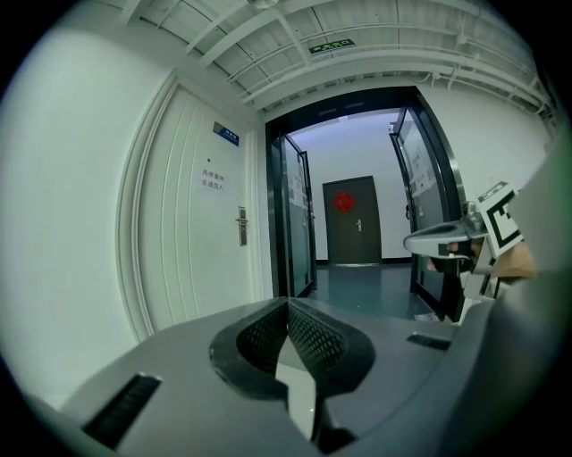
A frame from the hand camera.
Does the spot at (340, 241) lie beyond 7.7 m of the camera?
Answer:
no
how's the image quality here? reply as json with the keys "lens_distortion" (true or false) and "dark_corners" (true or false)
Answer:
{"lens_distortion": true, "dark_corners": true}
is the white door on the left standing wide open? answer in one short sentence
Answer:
no, the white door on the left is shut.
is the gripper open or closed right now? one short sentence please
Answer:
the gripper looks closed, with its finger tips meeting.
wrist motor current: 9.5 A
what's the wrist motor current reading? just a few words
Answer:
9.5 A
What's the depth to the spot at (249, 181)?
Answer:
1.21 m
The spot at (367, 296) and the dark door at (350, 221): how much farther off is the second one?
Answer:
1.82 m
